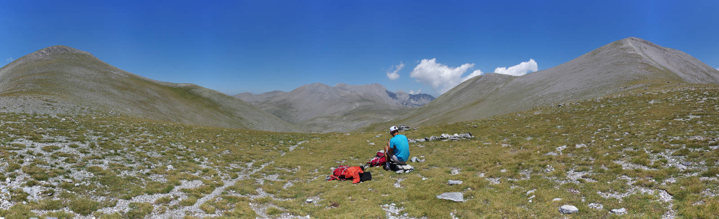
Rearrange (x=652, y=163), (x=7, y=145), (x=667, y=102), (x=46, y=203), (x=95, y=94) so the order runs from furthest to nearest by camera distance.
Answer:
(x=95, y=94), (x=667, y=102), (x=7, y=145), (x=652, y=163), (x=46, y=203)

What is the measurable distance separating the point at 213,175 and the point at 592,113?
44.6 metres

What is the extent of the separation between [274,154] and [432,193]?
2111cm

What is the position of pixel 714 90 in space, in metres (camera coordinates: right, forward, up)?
(45.84, 33.81, 2.50)

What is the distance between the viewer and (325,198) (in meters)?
15.0

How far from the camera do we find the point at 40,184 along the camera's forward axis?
13.4 metres

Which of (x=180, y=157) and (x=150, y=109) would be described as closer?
(x=180, y=157)

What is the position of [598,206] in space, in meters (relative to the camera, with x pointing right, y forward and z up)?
(9.77, 10.71, -3.95)

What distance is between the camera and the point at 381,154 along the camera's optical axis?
22.9 metres

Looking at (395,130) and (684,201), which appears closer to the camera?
(684,201)

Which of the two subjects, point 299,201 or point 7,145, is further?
point 7,145

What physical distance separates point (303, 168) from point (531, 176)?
17.4m

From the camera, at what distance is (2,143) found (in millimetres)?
19328

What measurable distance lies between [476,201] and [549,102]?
74003 mm

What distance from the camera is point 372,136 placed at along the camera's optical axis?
138 ft

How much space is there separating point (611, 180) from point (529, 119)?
2977 centimetres

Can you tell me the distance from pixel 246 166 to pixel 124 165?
8502mm

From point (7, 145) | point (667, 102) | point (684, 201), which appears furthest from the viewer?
point (667, 102)

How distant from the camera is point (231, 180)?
63.9 feet

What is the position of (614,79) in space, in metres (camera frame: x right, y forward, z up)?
(70.10, 71.94, 8.28)

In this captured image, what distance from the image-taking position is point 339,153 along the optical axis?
3073cm

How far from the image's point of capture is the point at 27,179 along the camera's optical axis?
1380 cm

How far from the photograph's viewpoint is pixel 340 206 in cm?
1359
